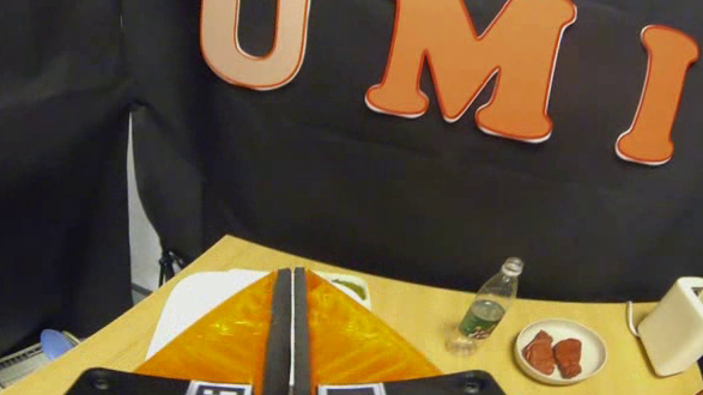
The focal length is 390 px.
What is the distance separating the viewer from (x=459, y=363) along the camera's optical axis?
59.0cm

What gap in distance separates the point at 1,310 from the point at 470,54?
4.123ft

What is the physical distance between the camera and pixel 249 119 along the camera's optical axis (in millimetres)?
851

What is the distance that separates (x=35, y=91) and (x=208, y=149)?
0.494m

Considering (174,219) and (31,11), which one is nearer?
(31,11)

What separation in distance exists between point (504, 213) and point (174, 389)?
0.764 metres

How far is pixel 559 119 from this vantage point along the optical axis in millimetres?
634

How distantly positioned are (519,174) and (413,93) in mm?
276

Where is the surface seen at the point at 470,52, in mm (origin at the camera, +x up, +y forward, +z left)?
(284, 624, -224)

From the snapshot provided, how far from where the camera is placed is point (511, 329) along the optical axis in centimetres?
67.6

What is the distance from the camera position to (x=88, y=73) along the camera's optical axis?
2.357 ft

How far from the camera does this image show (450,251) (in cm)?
82.3

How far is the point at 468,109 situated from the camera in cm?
67.5

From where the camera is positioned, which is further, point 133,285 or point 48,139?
point 133,285

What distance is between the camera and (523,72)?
61.1 cm

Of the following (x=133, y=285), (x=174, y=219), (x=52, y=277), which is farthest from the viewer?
(x=133, y=285)

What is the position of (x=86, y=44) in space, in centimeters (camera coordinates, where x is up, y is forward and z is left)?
(39.2, 68.9, 63.7)

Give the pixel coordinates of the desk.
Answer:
(417,313)
